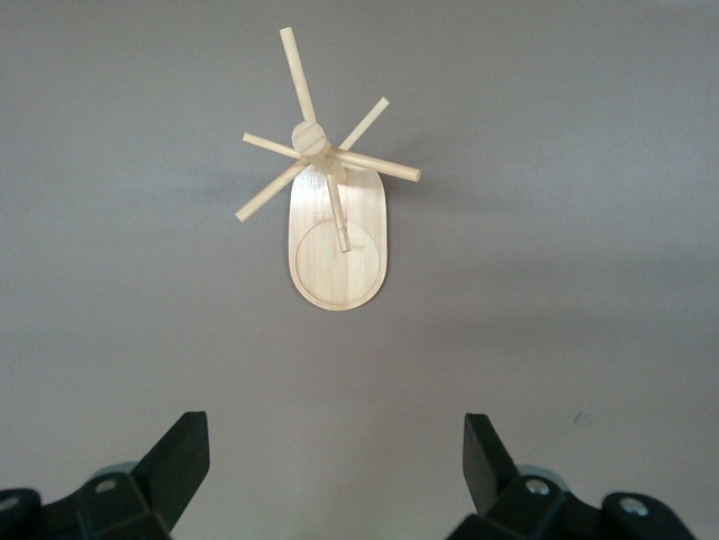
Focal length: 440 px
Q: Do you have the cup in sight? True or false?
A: false
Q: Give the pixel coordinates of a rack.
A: (335, 214)
